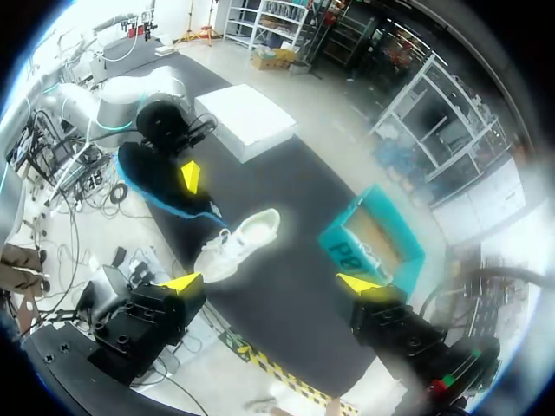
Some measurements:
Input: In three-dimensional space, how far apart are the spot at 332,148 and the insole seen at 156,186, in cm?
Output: 221.8 centimetres
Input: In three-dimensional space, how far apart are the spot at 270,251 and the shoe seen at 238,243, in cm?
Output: 18.1 centimetres
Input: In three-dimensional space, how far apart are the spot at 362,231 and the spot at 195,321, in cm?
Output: 108.3 centimetres
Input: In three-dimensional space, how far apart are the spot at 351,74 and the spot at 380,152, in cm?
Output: 336.9 centimetres
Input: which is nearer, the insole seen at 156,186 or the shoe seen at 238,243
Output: the insole
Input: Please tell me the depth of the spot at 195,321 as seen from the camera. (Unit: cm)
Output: 93.5 centimetres
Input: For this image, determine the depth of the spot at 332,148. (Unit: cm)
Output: 206.2 centimetres
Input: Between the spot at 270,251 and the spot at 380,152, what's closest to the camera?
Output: the spot at 270,251
